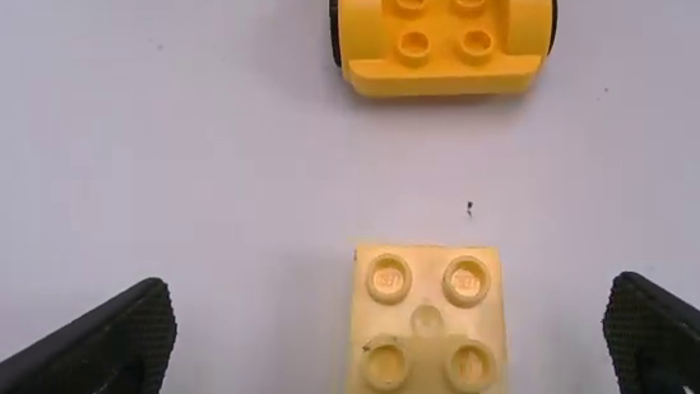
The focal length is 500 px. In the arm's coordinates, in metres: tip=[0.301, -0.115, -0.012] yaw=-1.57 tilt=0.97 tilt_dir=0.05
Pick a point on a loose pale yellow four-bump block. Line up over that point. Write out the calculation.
Loose pale yellow four-bump block: pixel (427, 355)
Going straight down, the gripper lands at: (394, 311)
Gap right in the image: about 0.006 m
Gap up in the image: about -0.008 m
Image right, in the arm's axes = (cos(yaw), sin(yaw)) = (cos(-1.57), sin(-1.57)) = (0.001, -1.000)
Image up, in the arm's axes = (-sin(yaw), cos(yaw)) = (1.000, 0.001)
Move = gap right * image right + gap up * image up = 0.006 * (0.001, -1.000) + (-0.008) * (1.000, 0.001) = (-0.008, -0.006) m
New position = tip + move = (0.301, -0.115) + (-0.008, -0.006) = (0.293, -0.121) m
Distance to move = sqrt((-0.008)^2 + (-0.006)^2) = 0.010 m
Lined up to begin with (within 0.02 m)? 0.010 < 0.02, so yes
